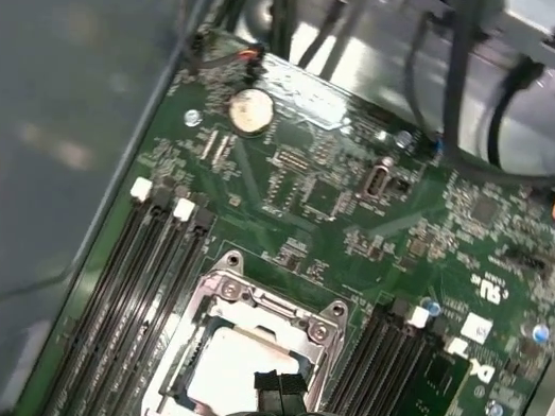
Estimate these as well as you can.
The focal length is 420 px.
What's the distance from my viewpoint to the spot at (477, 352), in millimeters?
210 millimeters
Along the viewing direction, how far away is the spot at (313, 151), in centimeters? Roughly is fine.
21 centimeters
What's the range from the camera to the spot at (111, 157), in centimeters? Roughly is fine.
18 centimeters
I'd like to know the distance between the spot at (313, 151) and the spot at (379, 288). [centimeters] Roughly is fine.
7 centimeters
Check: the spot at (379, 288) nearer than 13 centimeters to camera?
No
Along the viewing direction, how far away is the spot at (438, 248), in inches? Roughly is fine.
8 inches
